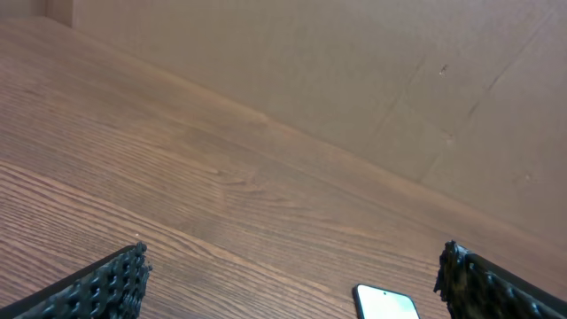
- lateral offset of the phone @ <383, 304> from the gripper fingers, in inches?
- Close to 4.2 inches to the right.
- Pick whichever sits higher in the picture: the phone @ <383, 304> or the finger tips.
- In the picture, the finger tips appear higher than the phone @ <383, 304>.
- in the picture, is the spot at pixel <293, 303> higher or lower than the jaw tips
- The spot at pixel <293, 303> is lower in the picture.
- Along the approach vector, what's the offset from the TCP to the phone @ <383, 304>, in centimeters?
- Around 14.0 centimeters forward.
